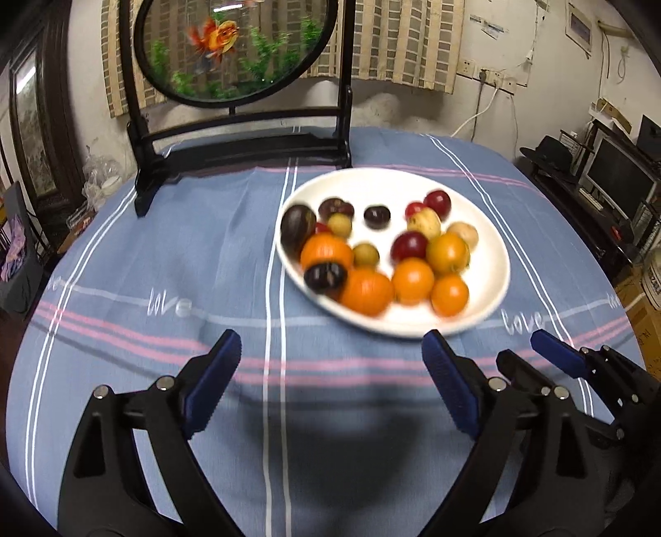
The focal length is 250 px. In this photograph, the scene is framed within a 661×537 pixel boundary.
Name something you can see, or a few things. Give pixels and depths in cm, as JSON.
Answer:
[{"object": "black stand", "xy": [231, 141], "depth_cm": 34.9}, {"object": "white plate", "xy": [488, 231], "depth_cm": 26.6}]

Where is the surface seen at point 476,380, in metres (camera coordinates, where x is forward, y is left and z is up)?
(0.071, -0.051, -0.042)

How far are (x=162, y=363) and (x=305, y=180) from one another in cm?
31.3

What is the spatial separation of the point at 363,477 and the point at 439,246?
18.7 centimetres

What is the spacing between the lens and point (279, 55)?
26.1 cm

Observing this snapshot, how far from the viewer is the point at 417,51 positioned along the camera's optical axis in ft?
1.94

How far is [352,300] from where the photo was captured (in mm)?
188

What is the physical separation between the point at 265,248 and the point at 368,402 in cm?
18.2

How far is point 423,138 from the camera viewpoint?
1.620 feet

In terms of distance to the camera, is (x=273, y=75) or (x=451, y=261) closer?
(x=451, y=261)

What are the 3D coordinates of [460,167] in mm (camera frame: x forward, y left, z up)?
(403, -241, 176)

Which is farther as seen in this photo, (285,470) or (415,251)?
(415,251)

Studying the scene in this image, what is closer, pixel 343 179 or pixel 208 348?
pixel 208 348

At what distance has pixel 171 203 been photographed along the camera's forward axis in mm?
328

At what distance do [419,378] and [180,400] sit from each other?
17.3 centimetres

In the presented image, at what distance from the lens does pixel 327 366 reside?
18.5cm

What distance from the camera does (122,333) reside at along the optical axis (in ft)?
0.59

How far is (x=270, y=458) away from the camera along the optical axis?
13.2cm
